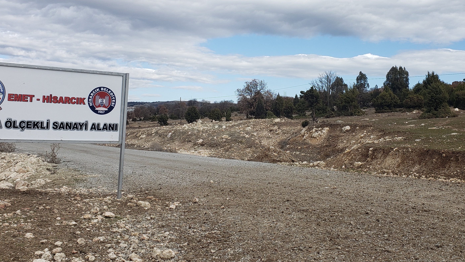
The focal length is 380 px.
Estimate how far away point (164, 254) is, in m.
4.84
